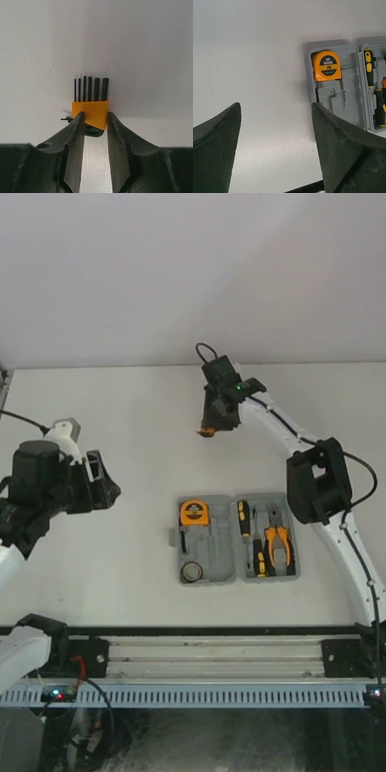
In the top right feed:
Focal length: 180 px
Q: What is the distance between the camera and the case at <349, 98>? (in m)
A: Approximately 0.38 metres.
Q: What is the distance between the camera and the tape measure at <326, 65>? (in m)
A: Approximately 0.34 metres.
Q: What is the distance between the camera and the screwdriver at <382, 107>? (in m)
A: Approximately 0.39 metres.
